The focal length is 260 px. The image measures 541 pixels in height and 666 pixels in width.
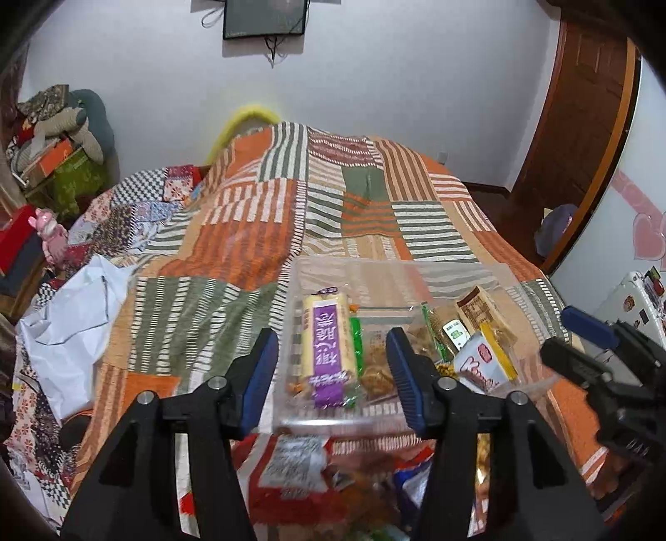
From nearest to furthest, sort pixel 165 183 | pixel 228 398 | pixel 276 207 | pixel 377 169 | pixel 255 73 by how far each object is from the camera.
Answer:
pixel 228 398, pixel 276 207, pixel 377 169, pixel 165 183, pixel 255 73

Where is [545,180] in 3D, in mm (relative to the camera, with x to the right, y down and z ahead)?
(1680, -701, 1427)

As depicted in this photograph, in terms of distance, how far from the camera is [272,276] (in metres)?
0.31

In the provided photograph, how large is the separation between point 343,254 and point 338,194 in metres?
0.15

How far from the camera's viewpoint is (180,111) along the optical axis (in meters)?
1.00

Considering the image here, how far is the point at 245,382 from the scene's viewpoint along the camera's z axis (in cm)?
7.6

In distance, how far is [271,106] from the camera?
114.5 cm

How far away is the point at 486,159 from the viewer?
5.441 feet

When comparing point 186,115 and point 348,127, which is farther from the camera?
point 348,127

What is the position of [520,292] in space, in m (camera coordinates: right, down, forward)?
(0.282, 0.036, 0.312)

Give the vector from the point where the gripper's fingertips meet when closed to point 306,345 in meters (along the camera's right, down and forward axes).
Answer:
(-0.022, 0.029, 0.074)

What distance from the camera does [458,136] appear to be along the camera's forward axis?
1482 millimetres

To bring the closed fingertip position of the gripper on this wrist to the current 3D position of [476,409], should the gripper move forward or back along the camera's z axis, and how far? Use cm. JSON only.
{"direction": "back", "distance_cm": 6.8}

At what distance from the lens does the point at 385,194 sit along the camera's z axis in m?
0.56

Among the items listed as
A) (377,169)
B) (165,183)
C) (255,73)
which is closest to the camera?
(377,169)

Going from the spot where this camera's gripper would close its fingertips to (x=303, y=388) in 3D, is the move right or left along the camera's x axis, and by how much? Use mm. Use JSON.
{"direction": "left", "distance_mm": 23}

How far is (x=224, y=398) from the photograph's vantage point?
68 millimetres

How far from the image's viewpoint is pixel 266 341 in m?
0.10

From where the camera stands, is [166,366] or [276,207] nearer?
[166,366]

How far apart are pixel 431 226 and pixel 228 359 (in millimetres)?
437

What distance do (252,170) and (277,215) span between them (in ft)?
0.48

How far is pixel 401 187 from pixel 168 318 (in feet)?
1.76

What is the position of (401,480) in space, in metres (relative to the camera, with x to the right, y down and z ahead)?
(0.040, 0.128, 0.111)

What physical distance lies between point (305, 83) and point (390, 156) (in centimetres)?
87.5

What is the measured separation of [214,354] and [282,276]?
0.13 m

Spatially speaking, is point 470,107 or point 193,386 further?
point 470,107

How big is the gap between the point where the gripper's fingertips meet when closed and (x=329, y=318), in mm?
93
